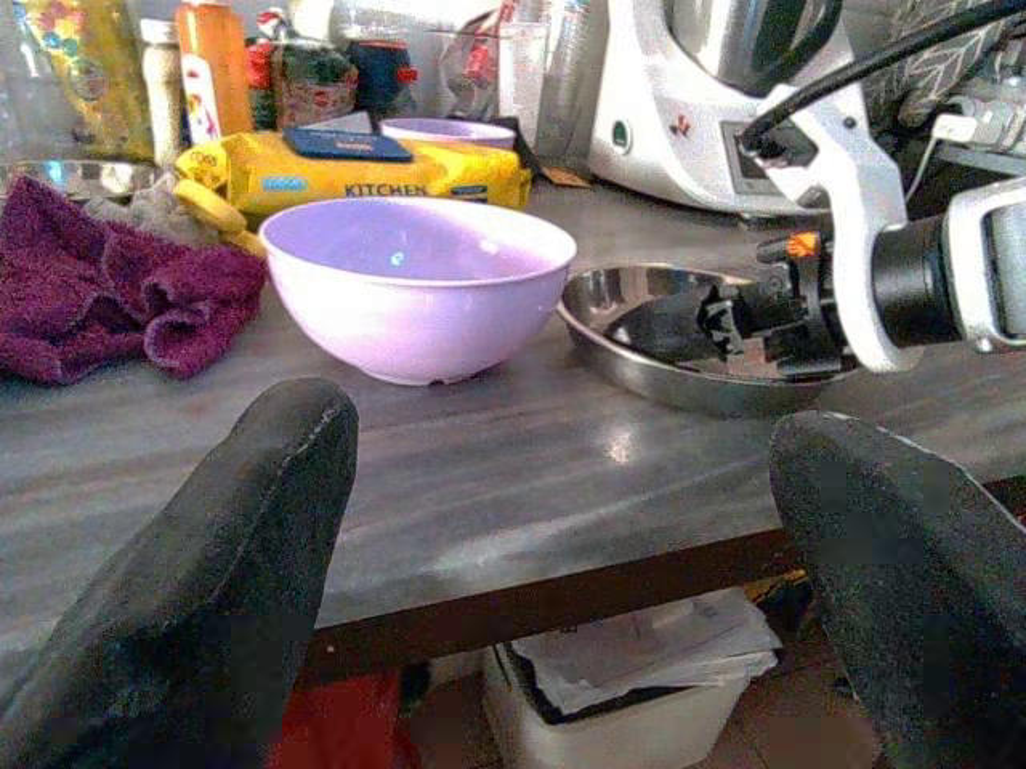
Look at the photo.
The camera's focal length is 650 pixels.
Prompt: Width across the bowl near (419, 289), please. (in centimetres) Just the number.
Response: 11.9

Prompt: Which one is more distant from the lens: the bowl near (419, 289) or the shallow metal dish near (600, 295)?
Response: shallow metal dish

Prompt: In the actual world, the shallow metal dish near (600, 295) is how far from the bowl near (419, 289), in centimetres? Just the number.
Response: 14.6

